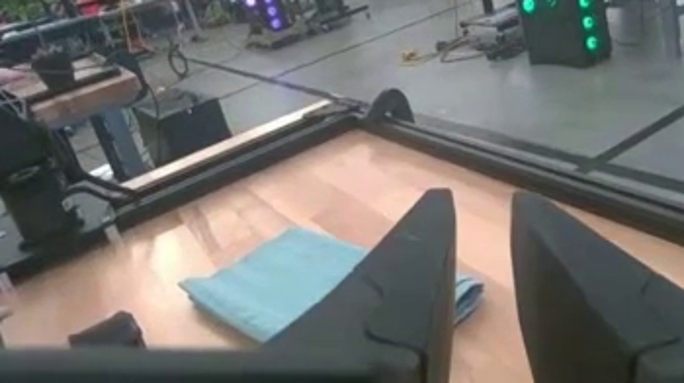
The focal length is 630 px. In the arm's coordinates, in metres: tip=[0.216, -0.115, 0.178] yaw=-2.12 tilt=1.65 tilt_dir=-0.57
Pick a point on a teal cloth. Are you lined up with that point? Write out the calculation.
Teal cloth: at (258, 296)
Where the gripper would land if lowered straight down: below the image
Gap right in the image: about -0.185 m
Gap up in the image: about 0.314 m
Image right, in the arm's axes = (cos(yaw), sin(yaw)) = (cos(-2.12), sin(-2.12)) = (-0.522, -0.853)
Image up, in the arm's axes = (-sin(yaw), cos(yaw)) = (0.853, -0.522)
Move = gap right * image right + gap up * image up = -0.185 * (-0.522, -0.853) + 0.314 * (0.853, -0.522) = (0.364, -0.006) m
Goal = tip + move = (0.216, -0.115) + (0.364, -0.006) = (0.580, -0.121) m
Length of the move = sqrt(0.364^2 + (-0.006)^2) = 0.364 m
Lined up (within 0.02 m)? 0.364 >= 0.02, so no
